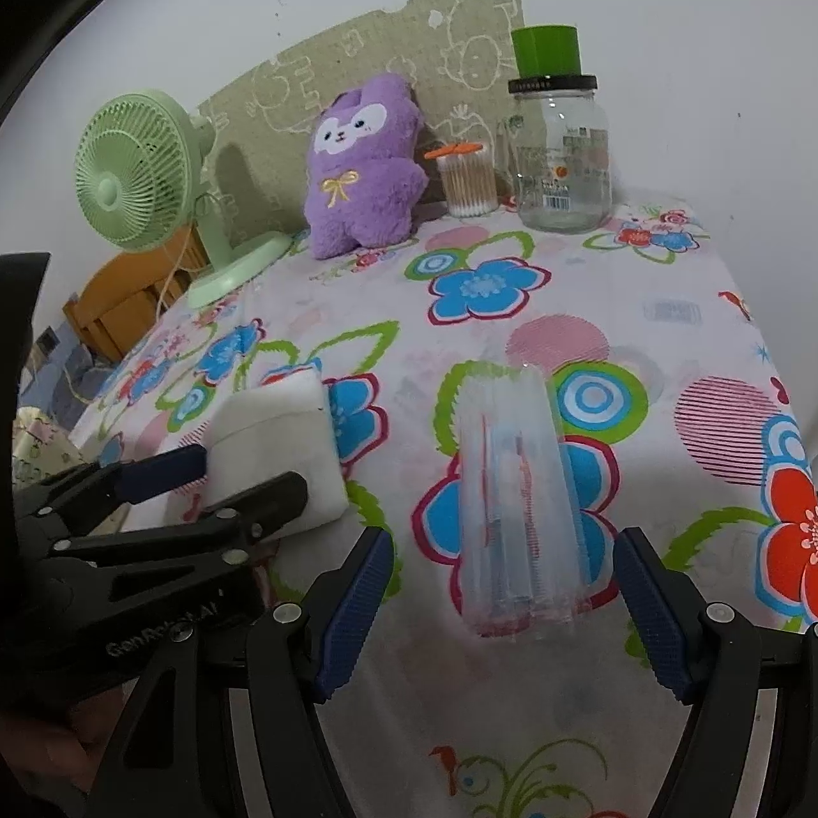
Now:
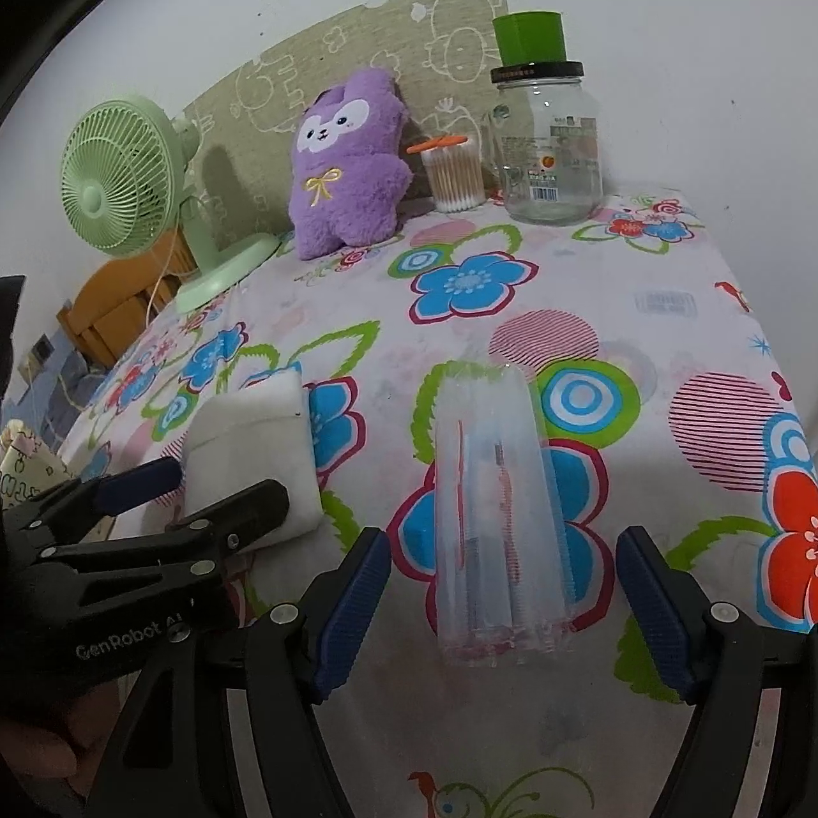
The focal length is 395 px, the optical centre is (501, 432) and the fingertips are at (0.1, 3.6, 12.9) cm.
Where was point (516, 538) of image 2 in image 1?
[536, 521]
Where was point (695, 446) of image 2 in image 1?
[698, 443]
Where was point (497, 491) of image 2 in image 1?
[519, 479]
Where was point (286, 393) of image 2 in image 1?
[307, 389]
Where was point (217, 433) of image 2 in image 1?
[245, 425]
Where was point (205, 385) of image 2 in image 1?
[222, 378]
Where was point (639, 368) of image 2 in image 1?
[647, 372]
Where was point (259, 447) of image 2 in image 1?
[284, 438]
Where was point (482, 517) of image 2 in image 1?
[505, 503]
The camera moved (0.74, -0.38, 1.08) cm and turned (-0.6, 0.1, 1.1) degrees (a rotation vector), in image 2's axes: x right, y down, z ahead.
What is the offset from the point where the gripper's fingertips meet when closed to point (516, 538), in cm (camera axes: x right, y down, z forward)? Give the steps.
In image 1: (536, 521)
Lens distortion: small
Corrected for the turn = (536, 521) rotated by (0.6, -0.1, -1.1) degrees = (537, 516)
Parallax in y = 516 - 538 = -22 px
Pixels from centre = 516 - 432 = 84 px
Depth = (focal length · move down - pixels from centre · move ahead) / parallax = (395 · (-0.38) - 84 · 1.08) / (-22) = (-150.1 - 90.72) / (-22) = -240.82 / (-22) = 10.9 cm
Right of the camera = (x - centre x) · depth / focal length = (516 - 501) · 10.9 / 395 = 0.4 cm
Down from the camera = (y - centre y) · depth / focal length = (538 - 432) · 10.9 / 395 = 2.9 cm
Offset = (right, down, depth) - fingertips = (0.4, 2.9, 10.9) - (0.1, 3.6, 12.9) = (0.3, -0.7, -2.0) cm
Between the fingers? maybe
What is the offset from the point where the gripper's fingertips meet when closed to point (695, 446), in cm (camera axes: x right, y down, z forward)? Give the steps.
In image 1: (698, 443)
Lens distortion: large, but it mostly cancels out here
Corrected for the turn = (698, 443) rotated by (0.6, -0.1, -1.1) degrees = (697, 435)
Parallax in y = 435 - 446 = -11 px
Pixels from centre = 435 - 432 = 3 px
Depth = (focal length · move down - pixels from centre · move ahead) / parallax = (395 · (-0.38) - 3 · 1.08) / (-11) = (-150.1 - 3.24) / (-11) = -153.34 / (-11) = 13.9 cm
Right of the camera ≈ 7.4 cm
Down from the camera ≈ 0.5 cm
Offset = (right, down, depth) - fingertips = (7.4, 0.5, 13.9) - (0.1, 3.6, 12.9) = (7.3, -3.1, 1.0) cm
Between the fingers? no
